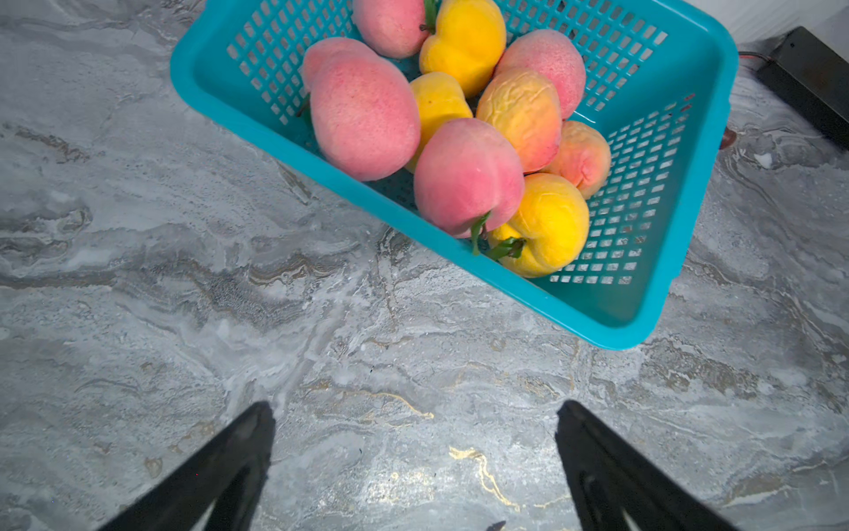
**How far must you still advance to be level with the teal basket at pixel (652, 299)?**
Close to 3.6 inches.

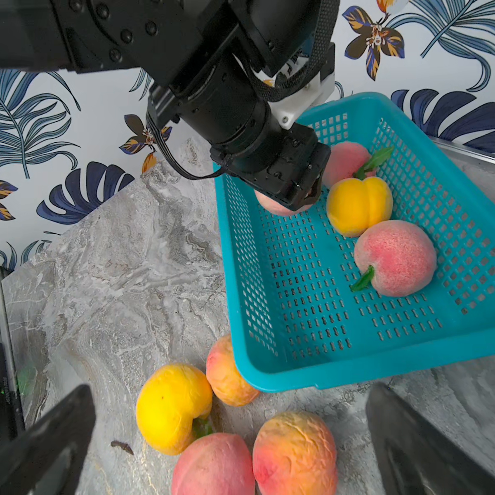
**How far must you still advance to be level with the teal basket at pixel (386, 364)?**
Close to 3.4 inches.

